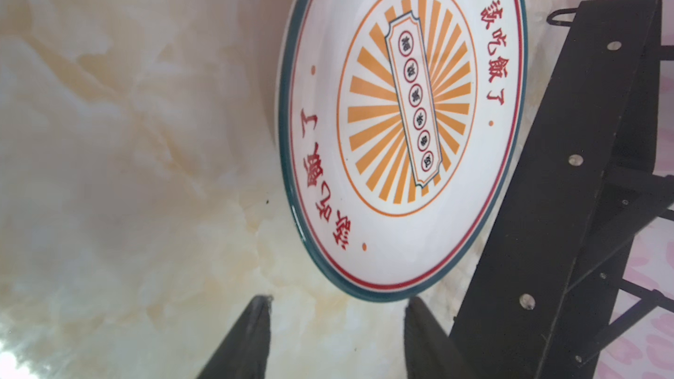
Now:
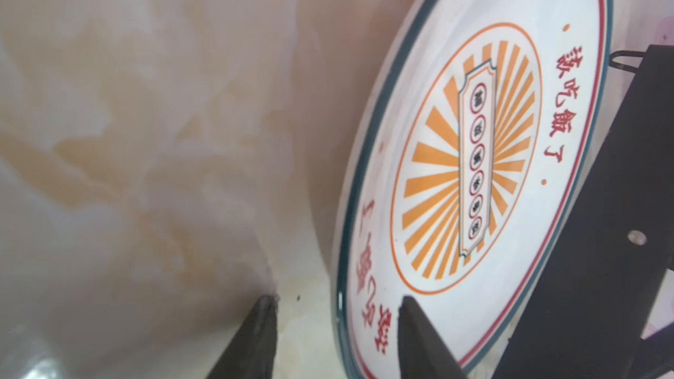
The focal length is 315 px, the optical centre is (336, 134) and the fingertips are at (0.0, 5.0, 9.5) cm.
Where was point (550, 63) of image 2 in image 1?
[474, 16]
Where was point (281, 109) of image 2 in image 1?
[234, 45]
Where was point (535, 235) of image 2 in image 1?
[489, 170]
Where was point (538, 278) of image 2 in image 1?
[497, 210]
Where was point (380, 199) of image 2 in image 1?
[323, 118]
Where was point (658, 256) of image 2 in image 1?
[594, 172]
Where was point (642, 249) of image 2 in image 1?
[580, 169]
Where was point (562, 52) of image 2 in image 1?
[483, 6]
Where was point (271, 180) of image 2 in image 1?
[232, 98]
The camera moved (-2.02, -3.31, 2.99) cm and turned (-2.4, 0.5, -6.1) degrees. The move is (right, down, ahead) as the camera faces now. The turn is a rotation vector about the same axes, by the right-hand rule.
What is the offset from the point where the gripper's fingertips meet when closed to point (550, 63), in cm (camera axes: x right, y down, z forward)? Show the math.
Match in image 1: (474, 16)
Lens distortion: small
Corrected for the turn = (474, 16) rotated by (2.4, -0.5, 6.1) degrees = (485, 17)
Shift in x = 485 − 550 = -65 px
Pixels from centre = 485 − 336 = 149 px
Depth = (focal length × move right − pixels from centre × move ahead) / shift = (315 × (-2.02) − 149 × 2.99) / (-65) = (-636.3 − 445.51) / (-65) = -1081.81 / (-65) = 16.6 cm
Right of the camera ≈ 11.3 cm
Down from the camera ≈ -3.5 cm
Offset = (right, down, depth) − fingertips = (11.3, -3.5, 16.6) − (0.0, 5.0, 9.5) = (11.3, -8.5, 7.1) cm
If I closed now, would that point be between the fingertips? no
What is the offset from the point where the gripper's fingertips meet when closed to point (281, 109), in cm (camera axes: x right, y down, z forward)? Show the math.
Match in image 1: (234, 45)
Lens distortion: small
Corrected for the turn = (234, 45) rotated by (2.4, -0.5, 6.1) degrees = (240, 20)
Shift in y = 20 − 109 = -89 px
Pixels from centre = 20 − 134 = -114 px
Depth = (focal length × move down − pixels from centre × move ahead) / shift = (315 × (-3.31) − (-114) × 2.99) / (-89) = (-1042.65 − (-340.86)) / (-89) = -701.79 / (-89) = 7.9 cm
Right of the camera = (x − centre x) × depth / focal length = (281 − 336) × 7.9 / 315 = -1.4 cm
Down from the camera = (y − centre y) × depth / focal length = (109 − 134) × 7.9 / 315 = -0.6 cm
Offset = (right, down, depth) − fingertips = (-1.4, -0.6, 7.9) − (0.0, 5.0, 9.5) = (-1.4, -5.6, -1.6) cm
If I closed now, would that point be between the fingertips? no
